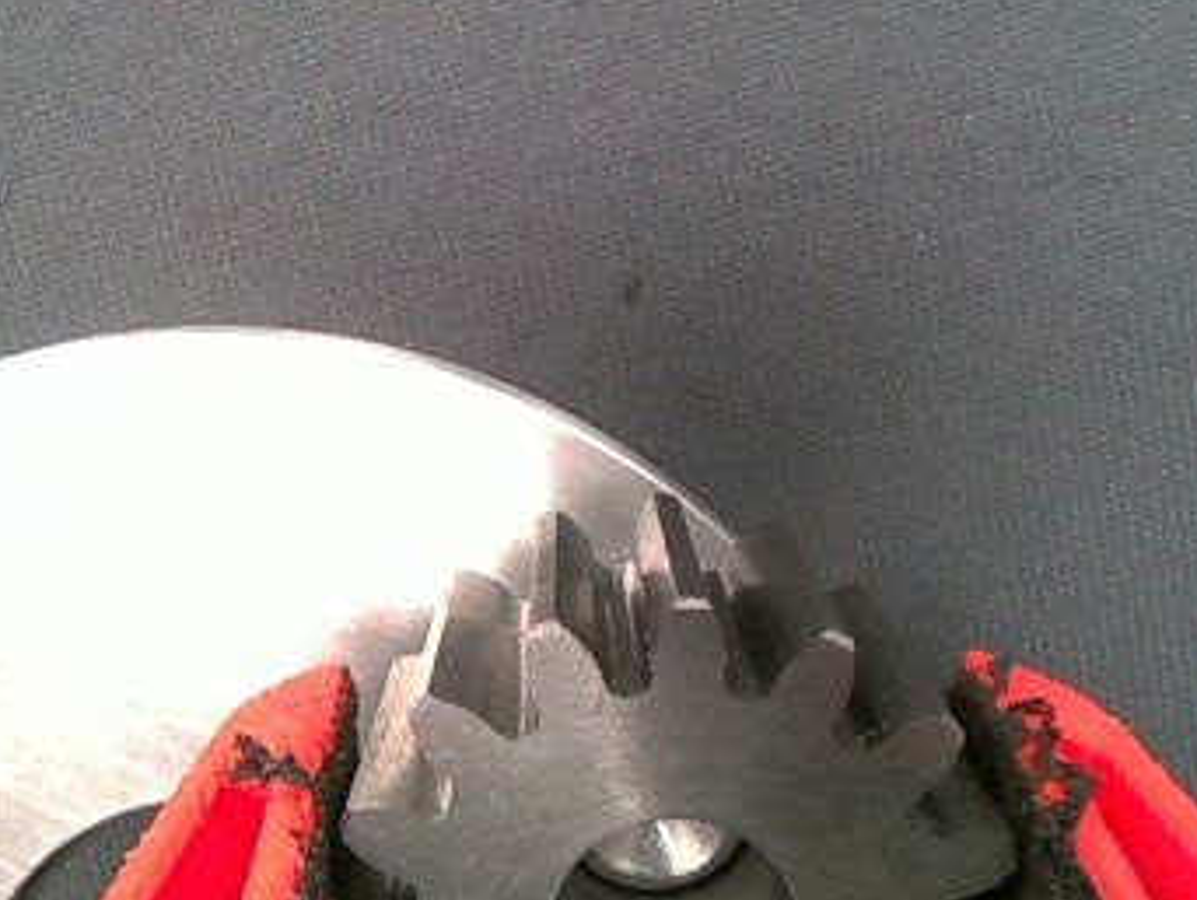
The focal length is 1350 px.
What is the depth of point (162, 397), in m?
0.121
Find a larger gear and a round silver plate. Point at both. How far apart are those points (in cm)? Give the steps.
Larger gear: at (677, 859), depth ≈ 8.9 cm
Round silver plate: at (1, 600), depth ≈ 12.3 cm
Offset across the image ≈ 5.9 cm
Depth offset = 12.3 - 8.9 = 3.4 cm
Straight-line distance = √(offset across the image² + depth offset²) = √(5.9² + 3.4²) = 6.8 cm
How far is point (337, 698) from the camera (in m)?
0.087
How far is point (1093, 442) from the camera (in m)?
0.128
